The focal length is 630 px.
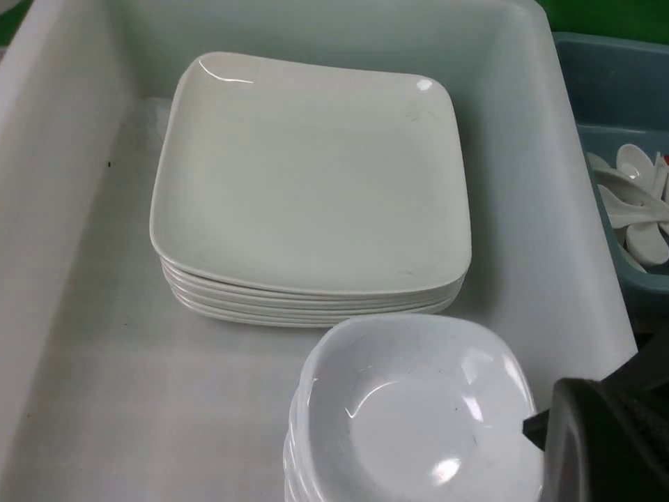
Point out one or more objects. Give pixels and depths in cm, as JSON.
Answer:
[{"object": "top dish", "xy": [417, 411], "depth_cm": 34.9}]

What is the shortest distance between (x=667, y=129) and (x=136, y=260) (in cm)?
57.8

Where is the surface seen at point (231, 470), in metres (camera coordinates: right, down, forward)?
(-0.069, 0.146, 0.421)

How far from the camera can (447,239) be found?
47.0 cm

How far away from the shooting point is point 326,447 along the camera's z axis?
0.318 metres

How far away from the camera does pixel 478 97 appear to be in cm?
59.6

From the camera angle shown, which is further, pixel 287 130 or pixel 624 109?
pixel 624 109

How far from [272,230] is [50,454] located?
8.15 inches

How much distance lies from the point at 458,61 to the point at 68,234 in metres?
0.369

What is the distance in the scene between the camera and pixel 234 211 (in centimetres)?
47.1

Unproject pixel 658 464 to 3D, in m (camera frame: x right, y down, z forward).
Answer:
(0.044, 0.029, 0.083)

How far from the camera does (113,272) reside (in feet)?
1.672

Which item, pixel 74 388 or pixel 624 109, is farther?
pixel 624 109

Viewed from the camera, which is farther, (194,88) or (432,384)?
(194,88)

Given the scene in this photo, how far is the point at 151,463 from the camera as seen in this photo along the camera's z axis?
0.419 m

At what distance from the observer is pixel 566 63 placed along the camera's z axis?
635 mm

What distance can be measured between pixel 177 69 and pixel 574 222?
1.285 ft

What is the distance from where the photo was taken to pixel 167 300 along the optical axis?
498mm
